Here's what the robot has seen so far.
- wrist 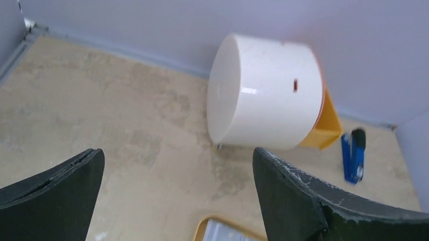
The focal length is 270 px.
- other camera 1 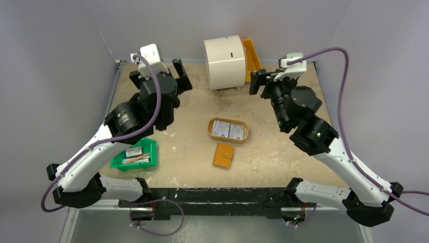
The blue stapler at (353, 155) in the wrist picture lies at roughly 28 inches from the camera.
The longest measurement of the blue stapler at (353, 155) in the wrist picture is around 6 inches.
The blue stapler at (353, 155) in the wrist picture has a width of 2 inches.
